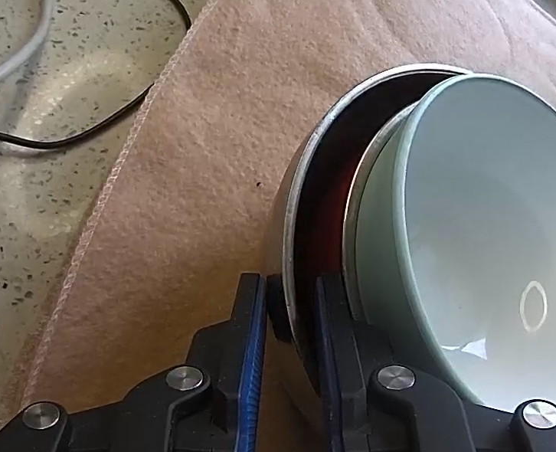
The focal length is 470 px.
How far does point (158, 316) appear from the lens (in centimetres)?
16.5

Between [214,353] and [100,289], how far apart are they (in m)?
0.080

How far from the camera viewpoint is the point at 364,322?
101 mm

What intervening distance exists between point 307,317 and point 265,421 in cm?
7.2

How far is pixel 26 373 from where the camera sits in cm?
13.7

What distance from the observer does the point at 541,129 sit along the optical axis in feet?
0.478

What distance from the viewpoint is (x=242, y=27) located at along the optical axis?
0.203 meters

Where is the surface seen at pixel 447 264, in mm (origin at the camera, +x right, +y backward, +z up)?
(54, -144, -13)

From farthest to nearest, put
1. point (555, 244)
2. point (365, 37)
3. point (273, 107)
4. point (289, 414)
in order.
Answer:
point (365, 37), point (273, 107), point (289, 414), point (555, 244)

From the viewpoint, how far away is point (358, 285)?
0.111 meters

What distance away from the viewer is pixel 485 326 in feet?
0.470

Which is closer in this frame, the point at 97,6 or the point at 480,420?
the point at 480,420

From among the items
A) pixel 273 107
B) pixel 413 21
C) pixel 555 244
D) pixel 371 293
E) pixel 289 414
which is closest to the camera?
pixel 371 293

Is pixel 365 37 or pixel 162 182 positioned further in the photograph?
pixel 365 37

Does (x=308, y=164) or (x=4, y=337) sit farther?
(x=4, y=337)

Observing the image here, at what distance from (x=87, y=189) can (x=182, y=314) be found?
7.4 centimetres

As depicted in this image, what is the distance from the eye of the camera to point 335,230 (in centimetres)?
12.6

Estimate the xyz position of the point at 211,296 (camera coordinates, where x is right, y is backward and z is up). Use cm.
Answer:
(-2.5, -17.4, -2.7)

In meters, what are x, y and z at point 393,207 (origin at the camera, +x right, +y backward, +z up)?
(0.026, -0.103, 0.004)

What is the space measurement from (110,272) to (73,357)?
1.32 inches

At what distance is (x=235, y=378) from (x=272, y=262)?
0.144ft

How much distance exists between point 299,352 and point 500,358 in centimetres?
7.1

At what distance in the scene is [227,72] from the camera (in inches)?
7.82
